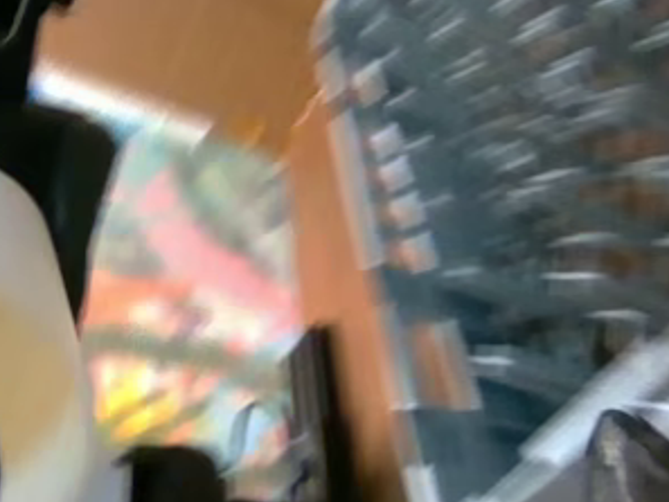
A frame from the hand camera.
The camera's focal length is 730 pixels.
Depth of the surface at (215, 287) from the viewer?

114.4 cm

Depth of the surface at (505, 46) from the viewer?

50.7 cm

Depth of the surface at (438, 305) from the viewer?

41.1 cm

